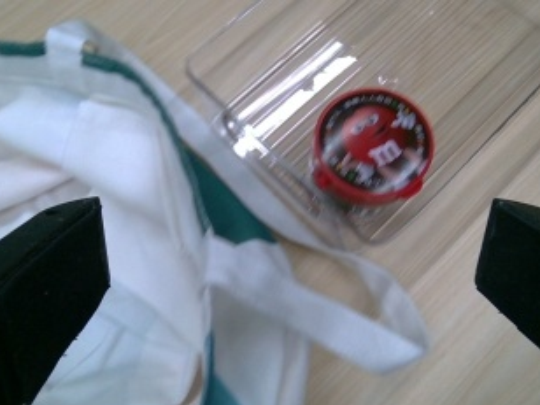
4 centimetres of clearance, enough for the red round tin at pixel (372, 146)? No.
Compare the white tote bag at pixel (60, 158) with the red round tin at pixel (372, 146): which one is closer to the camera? The red round tin.
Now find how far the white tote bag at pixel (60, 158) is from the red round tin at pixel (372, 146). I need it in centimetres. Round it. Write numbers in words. Twenty centimetres.
